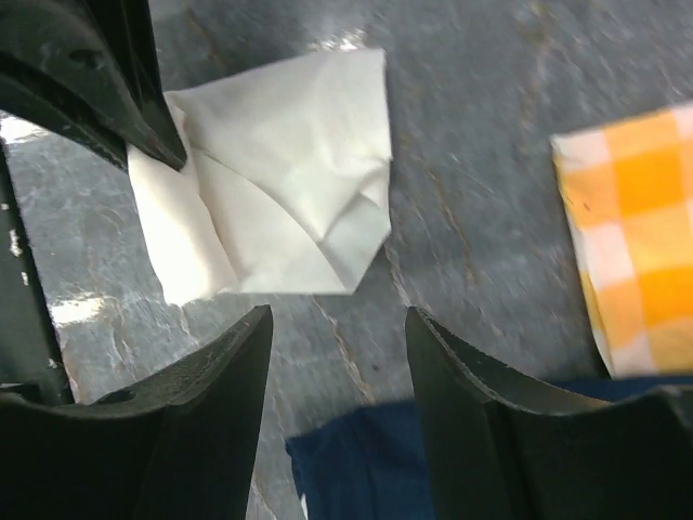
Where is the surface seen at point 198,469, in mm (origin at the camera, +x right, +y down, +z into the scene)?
(-26, 37, 75)

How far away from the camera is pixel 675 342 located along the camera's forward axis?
18.4 cm

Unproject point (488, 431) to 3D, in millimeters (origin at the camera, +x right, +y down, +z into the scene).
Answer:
(23, 28, 68)

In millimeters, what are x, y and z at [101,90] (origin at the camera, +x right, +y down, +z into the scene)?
(-71, -50, 122)

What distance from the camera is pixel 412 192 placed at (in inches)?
7.45

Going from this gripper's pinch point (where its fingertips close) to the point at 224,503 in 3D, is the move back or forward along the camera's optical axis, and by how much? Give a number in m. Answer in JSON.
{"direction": "back", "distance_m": 0.058}

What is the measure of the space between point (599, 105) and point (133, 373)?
25.1 cm

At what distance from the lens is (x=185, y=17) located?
18.6 centimetres

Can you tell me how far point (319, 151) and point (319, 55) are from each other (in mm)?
41

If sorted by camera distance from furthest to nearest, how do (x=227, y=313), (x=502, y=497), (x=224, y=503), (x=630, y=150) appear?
1. (x=227, y=313)
2. (x=630, y=150)
3. (x=224, y=503)
4. (x=502, y=497)

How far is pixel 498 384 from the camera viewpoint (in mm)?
82

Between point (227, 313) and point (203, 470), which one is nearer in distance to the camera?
point (203, 470)

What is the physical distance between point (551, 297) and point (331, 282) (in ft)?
0.329

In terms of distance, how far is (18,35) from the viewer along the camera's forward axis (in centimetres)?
9.1

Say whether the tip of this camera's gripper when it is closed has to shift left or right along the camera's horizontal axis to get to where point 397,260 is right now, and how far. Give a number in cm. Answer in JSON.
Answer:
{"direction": "right", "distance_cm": 2.6}

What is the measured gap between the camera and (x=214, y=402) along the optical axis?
0.277ft

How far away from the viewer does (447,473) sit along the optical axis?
0.095m

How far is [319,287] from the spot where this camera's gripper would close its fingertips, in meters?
0.051

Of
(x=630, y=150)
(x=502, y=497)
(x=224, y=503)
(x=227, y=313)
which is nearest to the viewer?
(x=502, y=497)

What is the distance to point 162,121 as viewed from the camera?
0.168 metres

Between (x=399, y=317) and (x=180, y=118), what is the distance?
13.2 cm

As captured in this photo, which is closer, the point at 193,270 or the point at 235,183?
the point at 193,270

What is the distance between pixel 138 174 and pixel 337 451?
0.144 m

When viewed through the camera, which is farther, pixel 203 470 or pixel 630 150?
pixel 630 150

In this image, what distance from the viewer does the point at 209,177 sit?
19.1cm

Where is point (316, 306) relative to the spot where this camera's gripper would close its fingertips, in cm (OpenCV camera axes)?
(-1.1, 0.1, 5.2)

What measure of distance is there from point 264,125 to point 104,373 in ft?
0.495
